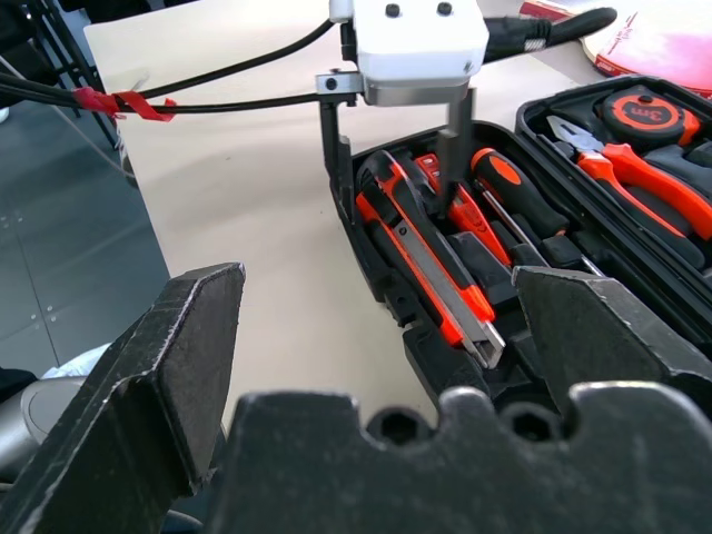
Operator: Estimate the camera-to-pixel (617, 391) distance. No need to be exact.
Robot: 5 cm
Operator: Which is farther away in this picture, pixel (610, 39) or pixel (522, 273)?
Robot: pixel (610, 39)
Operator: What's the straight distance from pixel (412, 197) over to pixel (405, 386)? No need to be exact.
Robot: 11 cm
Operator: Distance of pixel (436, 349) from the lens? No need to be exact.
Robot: 21 cm
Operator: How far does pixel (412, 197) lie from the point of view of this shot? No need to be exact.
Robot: 26 cm
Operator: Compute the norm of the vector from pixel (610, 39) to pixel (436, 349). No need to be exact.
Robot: 37 cm
